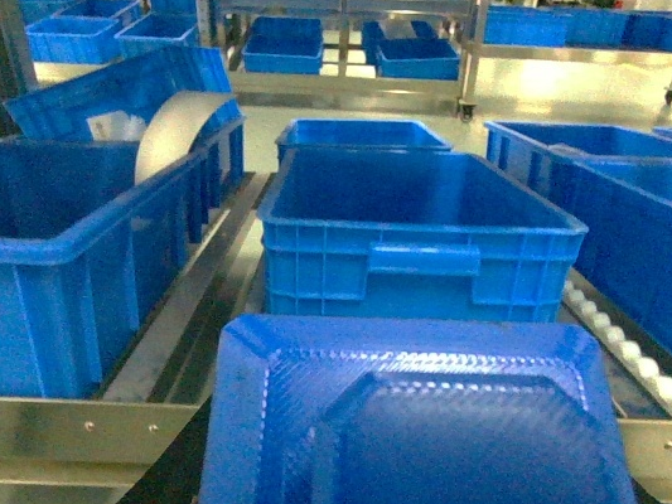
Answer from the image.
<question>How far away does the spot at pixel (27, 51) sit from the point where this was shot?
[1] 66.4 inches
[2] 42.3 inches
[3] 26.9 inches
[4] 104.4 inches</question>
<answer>2</answer>
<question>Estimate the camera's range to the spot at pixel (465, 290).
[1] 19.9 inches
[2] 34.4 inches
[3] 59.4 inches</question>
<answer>1</answer>
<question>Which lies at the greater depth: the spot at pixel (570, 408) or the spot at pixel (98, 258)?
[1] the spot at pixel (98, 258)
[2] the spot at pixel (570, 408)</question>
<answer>1</answer>
